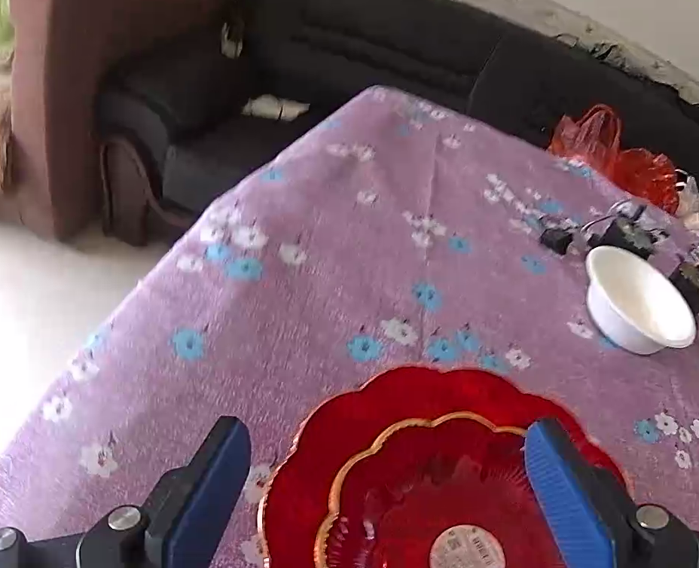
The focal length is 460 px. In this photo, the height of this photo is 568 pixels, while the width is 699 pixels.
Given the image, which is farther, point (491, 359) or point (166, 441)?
point (491, 359)

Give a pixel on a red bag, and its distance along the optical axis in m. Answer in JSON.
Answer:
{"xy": [609, 154], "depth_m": 1.029}

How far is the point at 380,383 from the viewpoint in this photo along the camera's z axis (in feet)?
0.774

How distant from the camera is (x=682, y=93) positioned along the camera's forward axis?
1.330m

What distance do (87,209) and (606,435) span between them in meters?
1.500

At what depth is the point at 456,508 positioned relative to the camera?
23.0 cm

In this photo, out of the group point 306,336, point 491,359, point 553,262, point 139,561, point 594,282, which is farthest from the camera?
point 553,262

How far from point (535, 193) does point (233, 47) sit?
4.062 feet

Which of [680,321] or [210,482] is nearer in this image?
[210,482]

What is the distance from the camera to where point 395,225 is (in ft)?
1.369

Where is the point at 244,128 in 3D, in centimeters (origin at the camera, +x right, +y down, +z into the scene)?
(-30.2, -43.9, 124.2)

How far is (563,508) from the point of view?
0.274 ft

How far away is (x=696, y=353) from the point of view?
1.309 feet

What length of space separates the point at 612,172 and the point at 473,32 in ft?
2.100

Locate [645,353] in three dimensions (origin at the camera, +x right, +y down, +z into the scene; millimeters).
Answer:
(276, 64, 368)

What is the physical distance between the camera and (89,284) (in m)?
1.226

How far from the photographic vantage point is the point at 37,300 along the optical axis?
1137 millimetres

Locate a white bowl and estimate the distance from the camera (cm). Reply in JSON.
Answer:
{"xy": [639, 304], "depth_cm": 40.8}

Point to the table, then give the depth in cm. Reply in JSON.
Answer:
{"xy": [209, 319], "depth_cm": 28.1}

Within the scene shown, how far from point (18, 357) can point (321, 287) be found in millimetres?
1121
